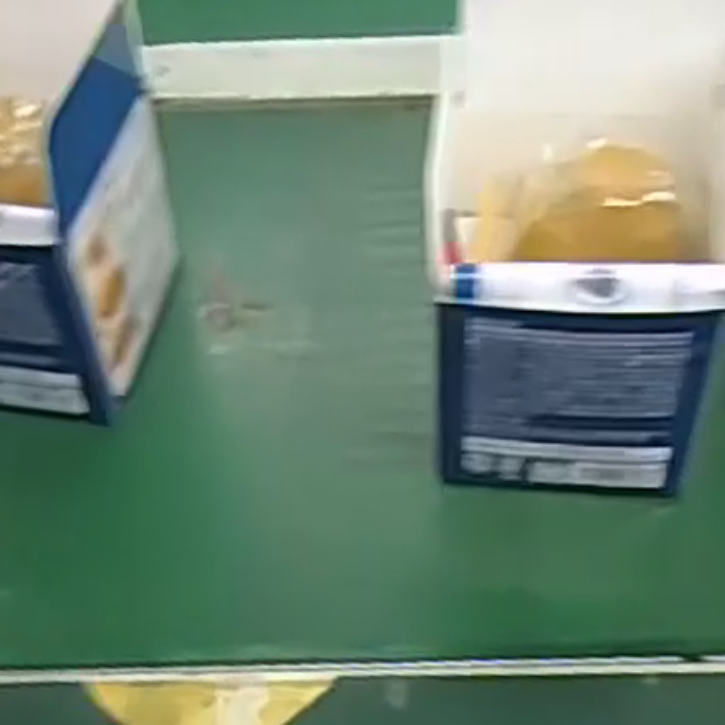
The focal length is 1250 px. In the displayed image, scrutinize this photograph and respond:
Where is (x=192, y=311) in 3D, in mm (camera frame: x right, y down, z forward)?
(-64, -19, 467)

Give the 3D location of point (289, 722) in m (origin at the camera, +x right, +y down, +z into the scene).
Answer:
(-0.021, 0.104, 0.368)

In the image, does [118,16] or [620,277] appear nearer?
[620,277]

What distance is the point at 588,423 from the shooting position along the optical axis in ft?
1.248

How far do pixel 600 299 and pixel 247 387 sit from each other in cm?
17.0

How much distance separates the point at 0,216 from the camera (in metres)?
0.365

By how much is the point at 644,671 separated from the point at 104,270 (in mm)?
208

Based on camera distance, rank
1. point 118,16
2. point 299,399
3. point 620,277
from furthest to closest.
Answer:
point 299,399 → point 118,16 → point 620,277

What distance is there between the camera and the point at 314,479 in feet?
1.584

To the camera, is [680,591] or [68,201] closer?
[68,201]

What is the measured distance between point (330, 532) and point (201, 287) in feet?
0.352

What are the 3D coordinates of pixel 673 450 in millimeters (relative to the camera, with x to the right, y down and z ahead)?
(97, 27, 391)

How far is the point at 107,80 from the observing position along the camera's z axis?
0.381 meters

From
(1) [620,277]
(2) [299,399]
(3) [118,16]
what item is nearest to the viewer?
(1) [620,277]

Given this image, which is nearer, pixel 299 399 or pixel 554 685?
pixel 554 685

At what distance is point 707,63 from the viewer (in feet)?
1.175

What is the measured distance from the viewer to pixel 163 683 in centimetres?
37.5

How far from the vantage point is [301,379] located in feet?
1.537

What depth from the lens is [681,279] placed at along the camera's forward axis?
1.114 ft

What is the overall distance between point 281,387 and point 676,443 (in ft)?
0.501

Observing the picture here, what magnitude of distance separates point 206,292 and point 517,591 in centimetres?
16.6

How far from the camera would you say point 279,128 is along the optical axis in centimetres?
52.8

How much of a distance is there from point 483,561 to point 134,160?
0.176m
